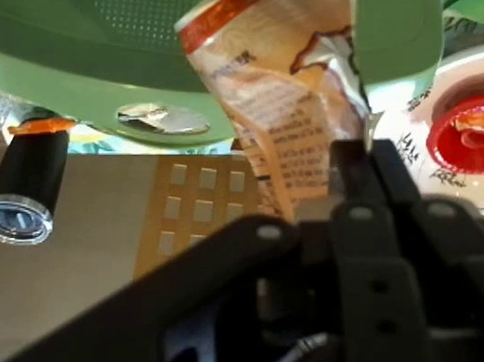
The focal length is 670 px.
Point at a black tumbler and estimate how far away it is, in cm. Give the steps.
Position in the image: (14, 218)
Opposite edges: (10, 243), (33, 133)
Span in pixels = sqrt((33 - 10)**2 + (243 - 133)**2) = 112 px
Physical span ~ 14.9 cm
Distance from the camera = focal length * physical span / span in pixels = 670 * 14.9 / 112 = 89.1 cm
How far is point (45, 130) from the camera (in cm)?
92.0
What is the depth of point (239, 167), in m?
1.237
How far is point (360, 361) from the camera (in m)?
0.081
